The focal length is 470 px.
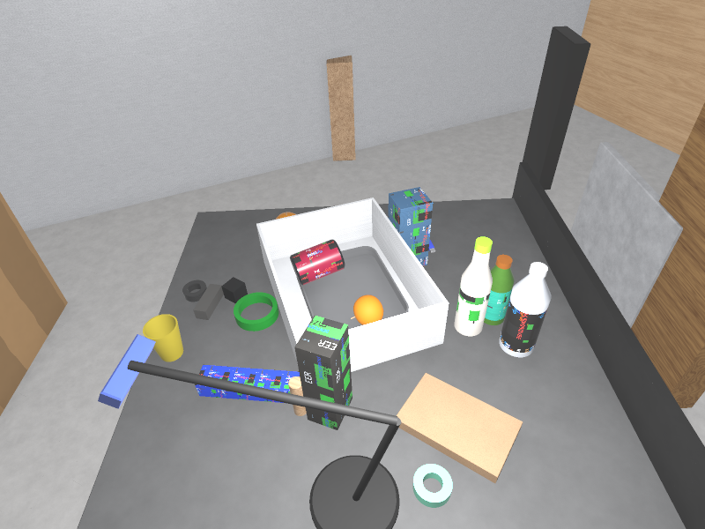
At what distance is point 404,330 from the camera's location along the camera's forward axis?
91.5 centimetres

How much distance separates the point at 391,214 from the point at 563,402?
1.735 feet

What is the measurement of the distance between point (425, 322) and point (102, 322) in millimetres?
1948

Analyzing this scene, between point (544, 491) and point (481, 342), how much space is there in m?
0.308

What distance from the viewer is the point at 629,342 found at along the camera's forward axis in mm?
836

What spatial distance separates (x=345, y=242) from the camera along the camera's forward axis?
1.250 meters

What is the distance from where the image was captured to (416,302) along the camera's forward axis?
3.496 ft

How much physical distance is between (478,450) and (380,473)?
0.553 feet

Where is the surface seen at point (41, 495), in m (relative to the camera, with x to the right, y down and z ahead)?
(-1.104, 0.819, 1.682)

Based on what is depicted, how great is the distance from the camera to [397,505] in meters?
0.731

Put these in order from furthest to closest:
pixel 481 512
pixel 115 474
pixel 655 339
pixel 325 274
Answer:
1. pixel 655 339
2. pixel 325 274
3. pixel 115 474
4. pixel 481 512

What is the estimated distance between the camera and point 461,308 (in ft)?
3.168

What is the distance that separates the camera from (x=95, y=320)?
2318 millimetres

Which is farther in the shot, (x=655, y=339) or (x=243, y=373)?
(x=655, y=339)

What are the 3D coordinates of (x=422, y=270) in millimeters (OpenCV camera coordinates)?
(146, 12, 984)

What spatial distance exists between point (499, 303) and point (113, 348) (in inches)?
73.79

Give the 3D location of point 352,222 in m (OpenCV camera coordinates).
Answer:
(-0.001, -0.108, 1.217)

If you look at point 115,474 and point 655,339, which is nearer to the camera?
point 115,474

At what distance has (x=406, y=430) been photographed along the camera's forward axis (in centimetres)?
83.6

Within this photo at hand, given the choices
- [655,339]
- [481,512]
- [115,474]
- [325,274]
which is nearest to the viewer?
[481,512]

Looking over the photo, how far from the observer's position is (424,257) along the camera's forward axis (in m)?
1.154

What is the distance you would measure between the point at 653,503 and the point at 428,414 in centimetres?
36.4
